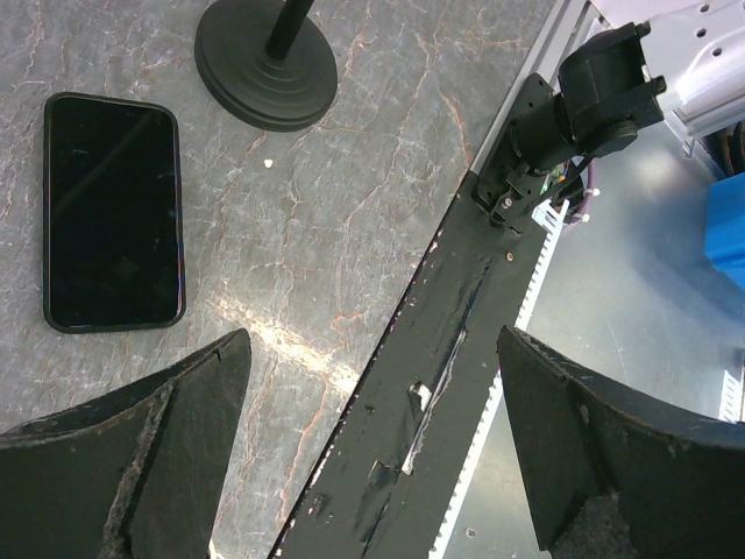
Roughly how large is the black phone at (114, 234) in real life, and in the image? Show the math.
Real span ≈ 15.0 cm
Endpoints: (114, 99), (114, 330)
Span in pixels = 330 − 99 = 231 px
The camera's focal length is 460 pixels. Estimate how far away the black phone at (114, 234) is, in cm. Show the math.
Depth = focal length × real span ÷ span in pixels = 460 × 15.0 ÷ 231 = 29.9 cm
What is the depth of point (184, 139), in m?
0.322
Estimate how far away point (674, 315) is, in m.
0.572
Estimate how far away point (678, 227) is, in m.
0.617
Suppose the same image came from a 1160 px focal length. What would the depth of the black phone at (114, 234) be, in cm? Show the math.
Depth = focal length × real span ÷ span in pixels = 1160 × 15.0 ÷ 231 = 75.3 cm
